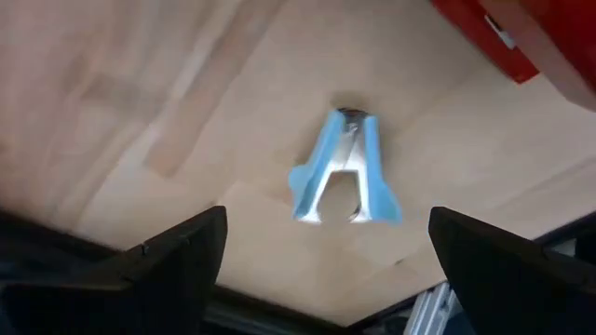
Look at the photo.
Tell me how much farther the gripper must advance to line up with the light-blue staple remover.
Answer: 2.6cm
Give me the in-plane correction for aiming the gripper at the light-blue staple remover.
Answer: Right: 0.9cm, then up: 1.9cm
